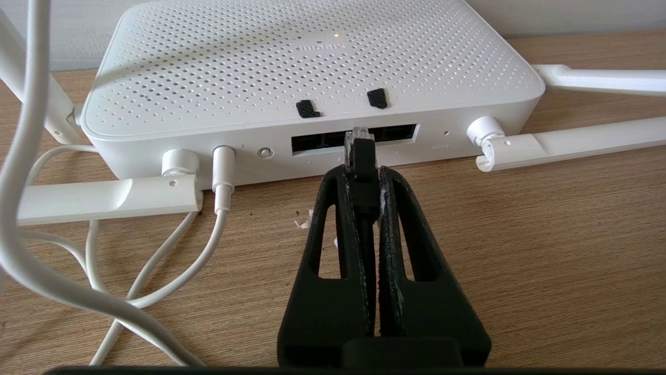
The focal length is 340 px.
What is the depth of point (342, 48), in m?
0.164
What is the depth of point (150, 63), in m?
0.150
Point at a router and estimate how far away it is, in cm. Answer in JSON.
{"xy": [312, 67], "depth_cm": 15.3}
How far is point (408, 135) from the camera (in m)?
0.153
